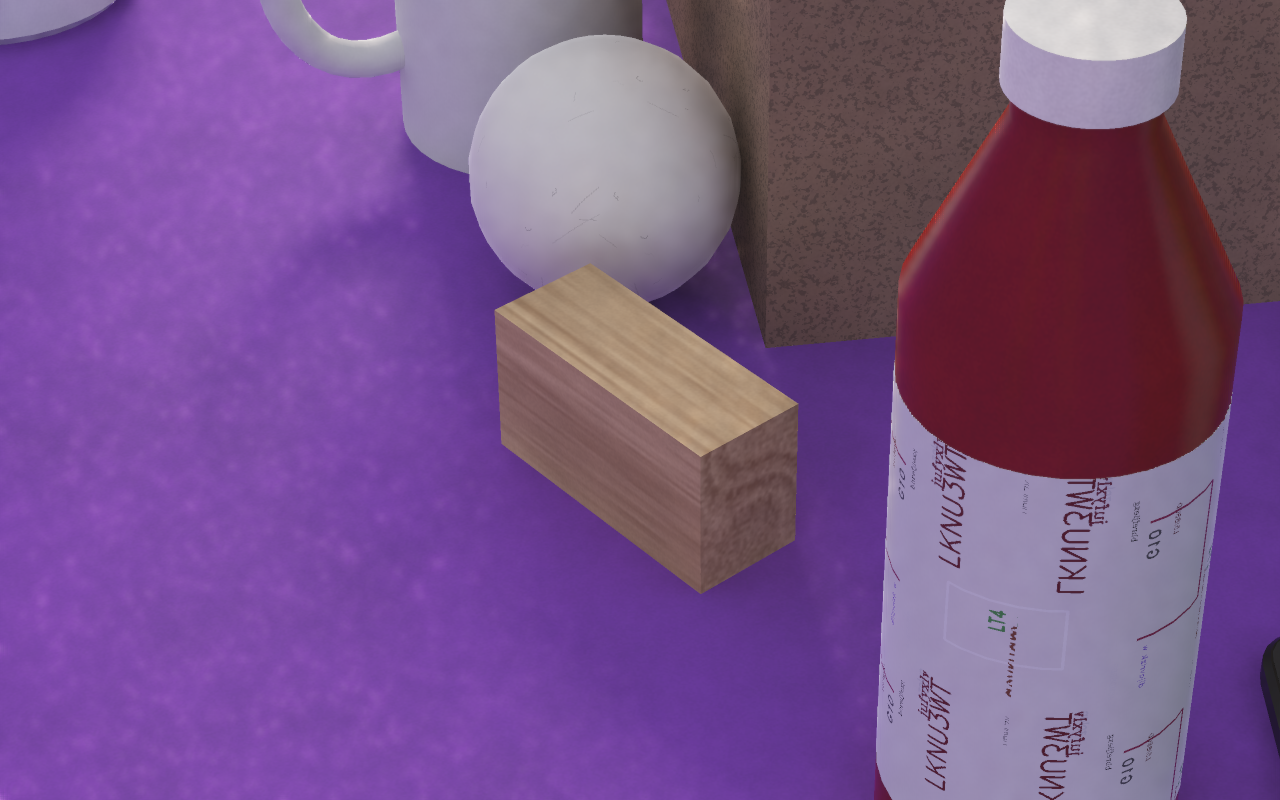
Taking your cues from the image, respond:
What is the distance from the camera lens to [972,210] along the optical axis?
51.4 cm

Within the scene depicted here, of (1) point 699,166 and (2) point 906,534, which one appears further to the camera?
(1) point 699,166

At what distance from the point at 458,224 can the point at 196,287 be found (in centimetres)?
7.0

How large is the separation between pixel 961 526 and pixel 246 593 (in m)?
0.196

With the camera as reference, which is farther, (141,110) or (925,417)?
(141,110)

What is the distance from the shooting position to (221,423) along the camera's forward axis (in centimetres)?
71.5

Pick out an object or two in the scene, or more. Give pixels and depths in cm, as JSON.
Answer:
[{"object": "bottle", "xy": [1057, 433], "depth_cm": 51.3}]

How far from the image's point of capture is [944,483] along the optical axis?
0.532 meters

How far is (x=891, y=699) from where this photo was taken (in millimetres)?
579

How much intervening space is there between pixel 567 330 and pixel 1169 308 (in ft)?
0.653

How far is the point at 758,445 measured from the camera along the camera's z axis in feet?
2.139

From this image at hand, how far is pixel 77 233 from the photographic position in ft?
2.556

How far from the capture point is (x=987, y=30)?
689mm

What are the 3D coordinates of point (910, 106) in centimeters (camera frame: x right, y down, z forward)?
(6.3, -6.8, 69.9)

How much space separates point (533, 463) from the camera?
0.699 m

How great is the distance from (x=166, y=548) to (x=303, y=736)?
7.1 cm

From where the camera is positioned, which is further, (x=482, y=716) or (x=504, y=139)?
(x=504, y=139)

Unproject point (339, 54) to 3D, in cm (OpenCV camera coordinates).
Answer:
(-7.9, -9.1, 79.2)
